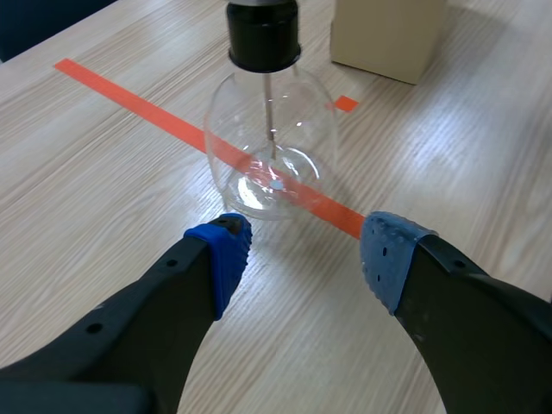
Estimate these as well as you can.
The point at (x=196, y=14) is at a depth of 44.0 centimetres.
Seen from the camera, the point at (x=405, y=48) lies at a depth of 31.5 centimetres.
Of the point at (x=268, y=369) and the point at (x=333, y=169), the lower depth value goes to the point at (x=268, y=369).
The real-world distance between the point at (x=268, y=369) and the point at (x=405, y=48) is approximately 30.0 centimetres.
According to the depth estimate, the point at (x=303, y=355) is 20.6 centimetres from the camera.
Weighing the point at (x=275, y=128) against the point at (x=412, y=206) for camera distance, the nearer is the point at (x=275, y=128).
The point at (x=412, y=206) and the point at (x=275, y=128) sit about 12.9 centimetres from each other.
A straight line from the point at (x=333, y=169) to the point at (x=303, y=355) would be 14.9 centimetres long.
